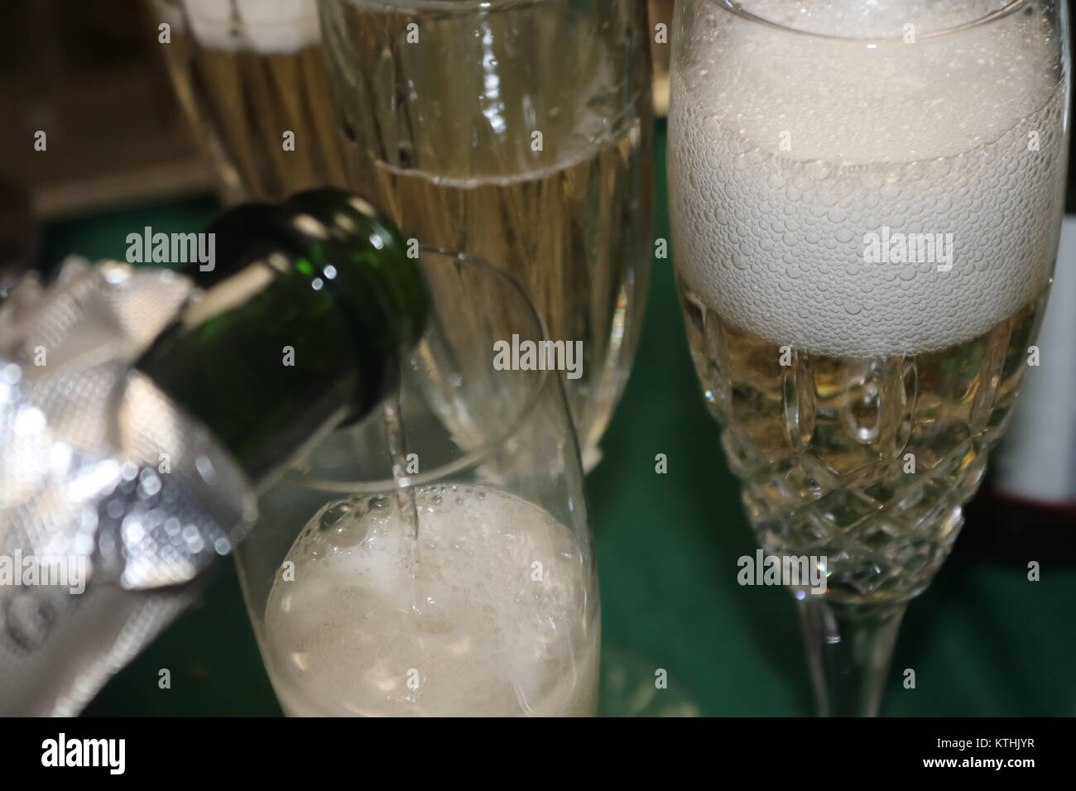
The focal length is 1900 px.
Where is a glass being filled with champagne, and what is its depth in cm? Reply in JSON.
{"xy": [437, 536], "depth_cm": 30.4}
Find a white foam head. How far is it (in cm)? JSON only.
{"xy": [434, 612], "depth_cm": 30.0}
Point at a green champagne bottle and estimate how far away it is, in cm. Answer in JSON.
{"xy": [291, 325], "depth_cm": 26.5}
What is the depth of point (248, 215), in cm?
26.5
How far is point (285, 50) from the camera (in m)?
0.358
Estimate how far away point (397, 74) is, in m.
0.322
